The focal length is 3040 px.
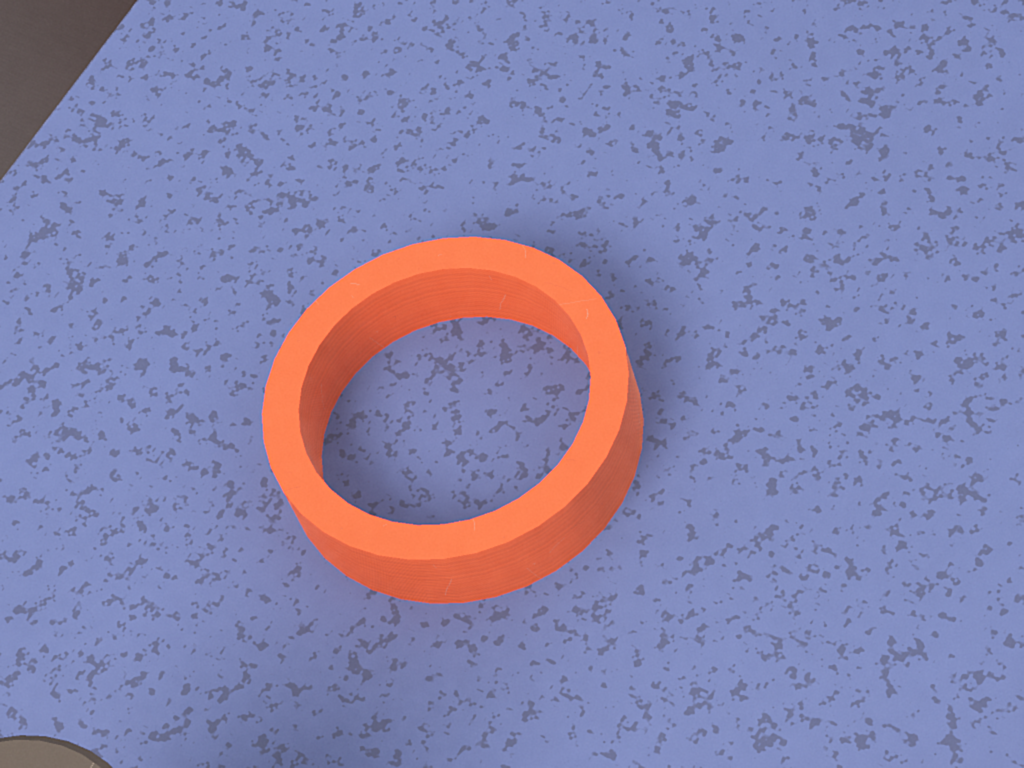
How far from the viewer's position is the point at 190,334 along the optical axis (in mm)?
828

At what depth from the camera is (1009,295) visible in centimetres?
78.4

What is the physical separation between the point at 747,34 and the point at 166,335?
0.18 metres

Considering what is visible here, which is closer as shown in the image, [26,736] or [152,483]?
[26,736]

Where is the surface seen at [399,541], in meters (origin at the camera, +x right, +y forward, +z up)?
(-0.028, 0.753, -0.039)

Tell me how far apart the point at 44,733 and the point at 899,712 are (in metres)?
0.22

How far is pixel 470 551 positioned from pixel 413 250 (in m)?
0.09

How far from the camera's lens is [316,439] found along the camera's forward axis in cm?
79.5

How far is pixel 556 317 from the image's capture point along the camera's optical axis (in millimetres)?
791

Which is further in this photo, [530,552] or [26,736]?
[530,552]

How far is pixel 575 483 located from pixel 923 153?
0.461 ft

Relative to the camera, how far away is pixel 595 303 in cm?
77.8

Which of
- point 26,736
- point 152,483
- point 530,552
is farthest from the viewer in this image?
point 152,483

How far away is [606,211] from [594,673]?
0.452 feet

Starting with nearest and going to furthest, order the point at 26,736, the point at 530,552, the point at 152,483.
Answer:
the point at 26,736 → the point at 530,552 → the point at 152,483

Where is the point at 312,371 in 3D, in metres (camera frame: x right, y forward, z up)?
(-0.052, 0.789, 0.003)

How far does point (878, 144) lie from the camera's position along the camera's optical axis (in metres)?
0.82

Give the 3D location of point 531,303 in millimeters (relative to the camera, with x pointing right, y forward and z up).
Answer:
(5, 796, 21)

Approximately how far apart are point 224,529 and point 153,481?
0.03 meters

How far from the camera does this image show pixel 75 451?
81.6 cm

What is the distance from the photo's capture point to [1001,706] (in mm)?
726

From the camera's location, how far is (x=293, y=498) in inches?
30.15

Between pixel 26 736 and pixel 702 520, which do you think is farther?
pixel 702 520
